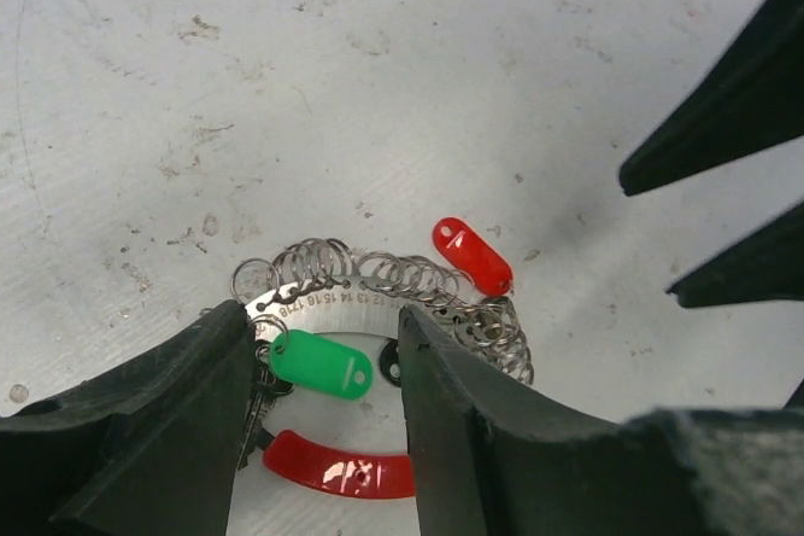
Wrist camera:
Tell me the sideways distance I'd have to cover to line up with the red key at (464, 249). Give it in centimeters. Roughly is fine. 7cm to the right
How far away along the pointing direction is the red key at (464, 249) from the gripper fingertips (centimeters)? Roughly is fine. 9cm
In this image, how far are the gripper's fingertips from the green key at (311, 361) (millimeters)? 81mm
